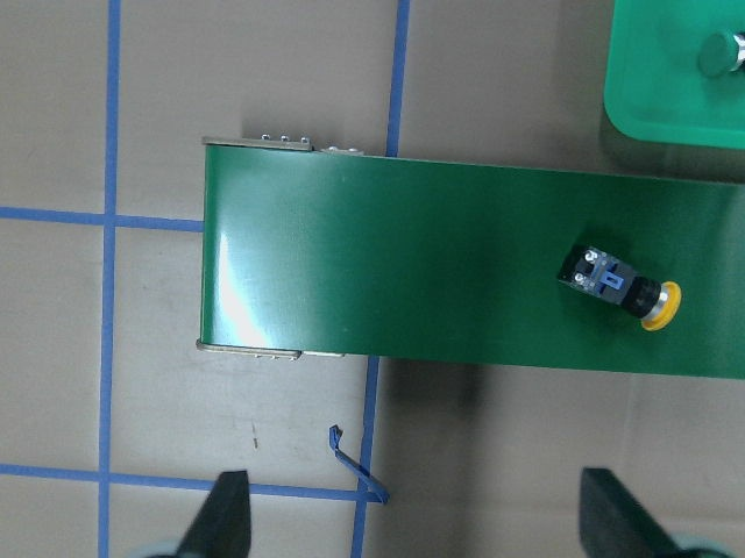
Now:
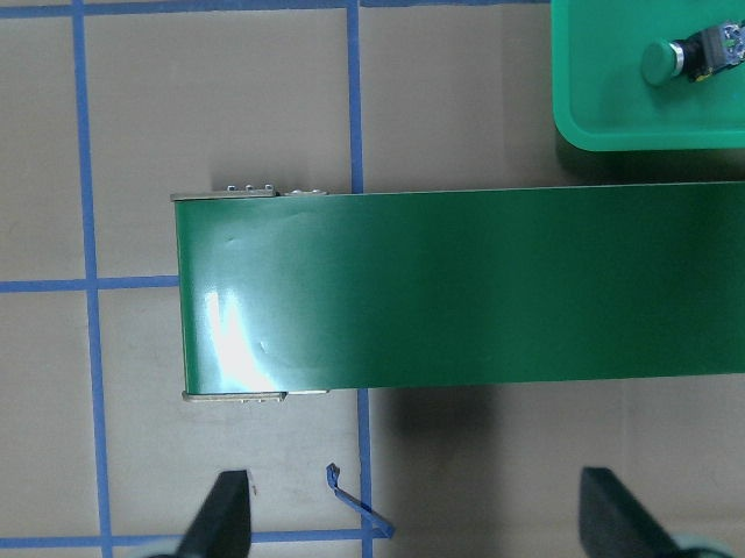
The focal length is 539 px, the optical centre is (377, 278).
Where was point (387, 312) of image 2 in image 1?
[410, 282]
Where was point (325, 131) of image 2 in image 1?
[364, 88]
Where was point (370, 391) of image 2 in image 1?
[381, 358]
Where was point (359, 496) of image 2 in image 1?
[358, 460]
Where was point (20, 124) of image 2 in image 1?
[47, 46]
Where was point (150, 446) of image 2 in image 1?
[156, 389]
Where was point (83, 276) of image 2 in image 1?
[101, 211]
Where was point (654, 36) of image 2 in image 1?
[719, 26]
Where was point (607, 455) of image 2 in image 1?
[606, 445]
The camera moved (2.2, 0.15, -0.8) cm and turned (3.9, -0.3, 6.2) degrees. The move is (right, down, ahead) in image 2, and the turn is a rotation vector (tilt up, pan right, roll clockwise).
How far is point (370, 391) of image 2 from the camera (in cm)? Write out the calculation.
Match in image 1: (381, 358)
Lens distortion: small
Without the rotation = (381, 358) rotated by (-3.9, 0.3, -6.2) degrees = (395, 395)
Shift in x = 395 − 370 = 25 px
Pixels from centre = 395 − 377 = 18 px
Depth = (focal length × move right − pixels from centre × move ahead) ÷ shift = (539 × 2.2 − 18 × (-0.8)) ÷ 25 = (1185.8 − (-14.4)) ÷ 25 = 1200.2 ÷ 25 = 48.0 cm
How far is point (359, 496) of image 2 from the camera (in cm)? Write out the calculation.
Match in image 1: (358, 460)
Lens distortion: small
Without the rotation = (358, 460) rotated by (-3.9, 0.3, -6.2) degrees = (383, 503)
Shift in x = 383 − 359 = 24 px
Pixels from centre = 383 − 377 = 6 px
Depth = (focal length × move right − pixels from centre × move ahead) ÷ shift = (539 × 2.2 − 6 × (-0.8)) ÷ 24 = (1185.8 − (-4.8)) ÷ 24 = 1190.6 ÷ 24 = 49.6 cm
